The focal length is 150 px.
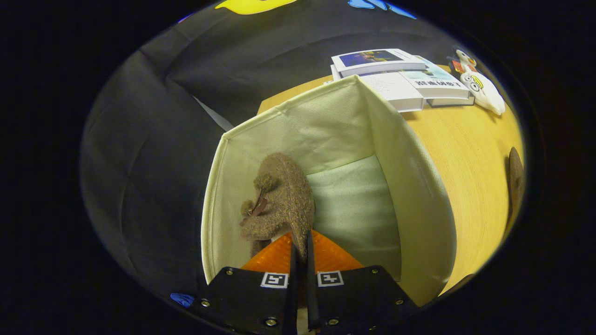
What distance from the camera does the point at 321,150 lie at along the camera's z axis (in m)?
0.221

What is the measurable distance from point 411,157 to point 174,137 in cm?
75.9

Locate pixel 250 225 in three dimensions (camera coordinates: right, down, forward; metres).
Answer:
(-0.053, 0.061, 0.141)

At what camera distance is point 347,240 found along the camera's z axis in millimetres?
207

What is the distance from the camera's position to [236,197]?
0.172m

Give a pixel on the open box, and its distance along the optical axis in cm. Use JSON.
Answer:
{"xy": [419, 186], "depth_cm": 8.3}

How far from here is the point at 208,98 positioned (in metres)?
0.592

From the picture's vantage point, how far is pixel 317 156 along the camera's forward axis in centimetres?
23.3

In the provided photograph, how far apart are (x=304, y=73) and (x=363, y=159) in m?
0.520

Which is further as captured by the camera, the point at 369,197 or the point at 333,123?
the point at 369,197

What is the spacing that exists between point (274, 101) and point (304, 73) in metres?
0.191

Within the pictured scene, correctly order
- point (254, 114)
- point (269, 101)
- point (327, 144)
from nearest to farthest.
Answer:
point (327, 144) < point (269, 101) < point (254, 114)

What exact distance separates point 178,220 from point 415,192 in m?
0.729

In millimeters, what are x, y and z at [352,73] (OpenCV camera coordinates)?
(117, -264, 266)

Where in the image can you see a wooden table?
(470, 153)

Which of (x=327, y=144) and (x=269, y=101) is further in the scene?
(x=269, y=101)

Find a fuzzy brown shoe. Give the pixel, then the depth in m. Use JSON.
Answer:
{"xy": [284, 200], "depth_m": 0.139}

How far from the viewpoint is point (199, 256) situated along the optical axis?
18.41 inches

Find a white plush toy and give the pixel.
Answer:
[482,86]

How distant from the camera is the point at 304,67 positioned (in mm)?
470

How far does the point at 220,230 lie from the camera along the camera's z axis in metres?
0.136
